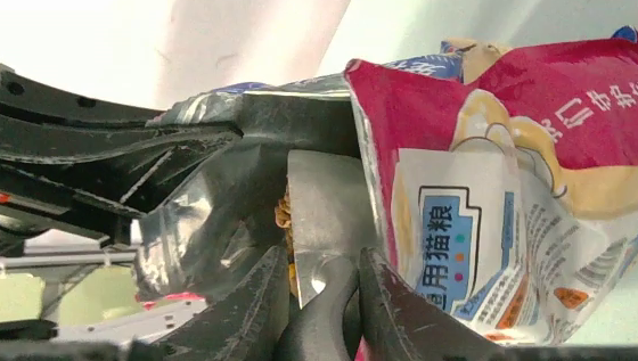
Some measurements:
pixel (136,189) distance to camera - 0.291 m.
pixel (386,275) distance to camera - 0.112 m.
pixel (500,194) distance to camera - 0.208 m.
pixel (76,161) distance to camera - 0.262 m.
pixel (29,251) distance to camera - 0.762 m.
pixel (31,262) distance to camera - 0.756 m.
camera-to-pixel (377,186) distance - 0.165 m.
